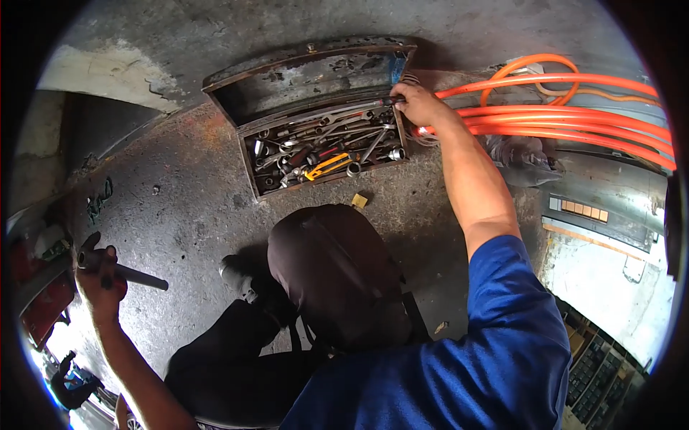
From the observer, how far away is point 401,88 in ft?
1.221

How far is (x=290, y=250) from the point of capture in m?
0.304

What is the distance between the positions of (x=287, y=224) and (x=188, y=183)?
0.427 meters

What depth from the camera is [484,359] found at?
0.474 feet

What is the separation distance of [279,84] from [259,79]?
0.160 feet

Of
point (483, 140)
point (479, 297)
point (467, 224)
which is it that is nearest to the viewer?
point (479, 297)

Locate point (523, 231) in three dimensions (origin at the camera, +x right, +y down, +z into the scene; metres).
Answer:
(0.851, 0.034, 0.806)

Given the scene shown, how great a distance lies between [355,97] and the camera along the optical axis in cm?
46.1

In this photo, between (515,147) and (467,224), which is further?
(515,147)

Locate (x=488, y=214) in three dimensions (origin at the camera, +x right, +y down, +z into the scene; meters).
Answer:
(0.206, -0.015, 0.271)

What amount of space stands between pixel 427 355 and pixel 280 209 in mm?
503

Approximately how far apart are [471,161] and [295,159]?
359mm

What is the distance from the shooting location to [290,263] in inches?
12.10

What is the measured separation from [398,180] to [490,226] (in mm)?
385

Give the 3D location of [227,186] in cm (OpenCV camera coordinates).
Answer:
(-32.5, -10.7, 54.1)

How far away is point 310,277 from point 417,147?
498 mm

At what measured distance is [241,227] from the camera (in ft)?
1.904

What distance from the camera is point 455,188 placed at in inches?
12.50

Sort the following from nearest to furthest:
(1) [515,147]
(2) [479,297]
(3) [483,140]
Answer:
(2) [479,297], (1) [515,147], (3) [483,140]

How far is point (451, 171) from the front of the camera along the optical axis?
326 mm

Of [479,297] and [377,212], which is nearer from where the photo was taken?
[479,297]

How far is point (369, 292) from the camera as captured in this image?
312 millimetres
